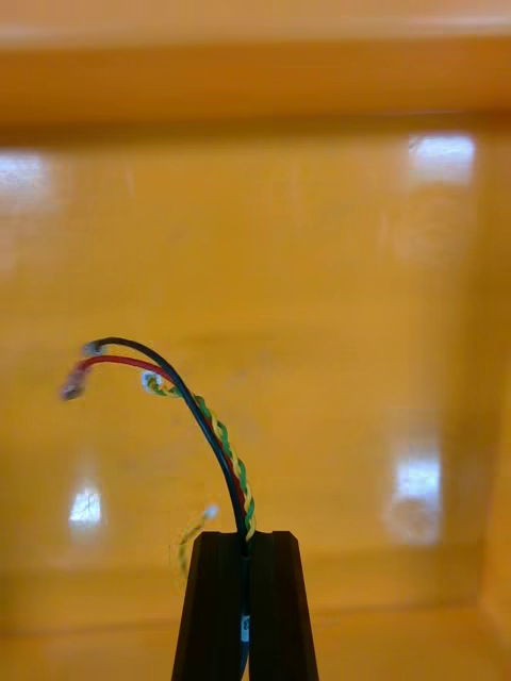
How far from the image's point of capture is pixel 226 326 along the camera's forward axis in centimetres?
19.9

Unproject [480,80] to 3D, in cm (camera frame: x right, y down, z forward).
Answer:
(8.1, -9.0, 14.4)

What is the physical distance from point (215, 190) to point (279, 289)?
0.052m

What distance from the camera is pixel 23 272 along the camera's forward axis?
188mm

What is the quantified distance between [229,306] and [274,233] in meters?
0.039

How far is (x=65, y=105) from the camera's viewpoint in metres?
0.151

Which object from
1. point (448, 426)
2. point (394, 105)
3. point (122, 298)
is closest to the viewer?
point (394, 105)

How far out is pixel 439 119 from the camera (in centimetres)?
17.9

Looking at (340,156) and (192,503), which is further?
(192,503)

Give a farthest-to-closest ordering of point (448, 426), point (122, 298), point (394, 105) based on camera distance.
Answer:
1. point (448, 426)
2. point (122, 298)
3. point (394, 105)

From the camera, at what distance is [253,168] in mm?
181

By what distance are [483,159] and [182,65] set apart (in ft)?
0.455

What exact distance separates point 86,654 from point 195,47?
29.5 centimetres

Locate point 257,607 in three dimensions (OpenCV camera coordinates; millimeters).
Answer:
(2, 53, 82)

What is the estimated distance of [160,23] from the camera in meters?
0.108

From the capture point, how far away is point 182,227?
186 mm

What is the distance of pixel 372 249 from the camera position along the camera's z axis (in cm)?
19.3

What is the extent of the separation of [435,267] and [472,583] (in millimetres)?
193

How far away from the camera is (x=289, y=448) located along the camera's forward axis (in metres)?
0.218

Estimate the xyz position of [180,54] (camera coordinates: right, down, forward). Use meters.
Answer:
(-0.018, -0.079, 0.115)

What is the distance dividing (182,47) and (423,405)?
18.8cm

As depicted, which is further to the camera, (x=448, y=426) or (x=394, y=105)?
(x=448, y=426)

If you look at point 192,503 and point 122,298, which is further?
point 192,503
